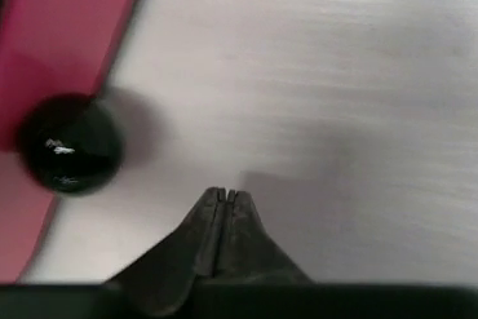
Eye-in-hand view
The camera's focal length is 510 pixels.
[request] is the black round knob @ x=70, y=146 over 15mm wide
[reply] yes
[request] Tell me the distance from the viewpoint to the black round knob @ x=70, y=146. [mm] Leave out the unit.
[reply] 142
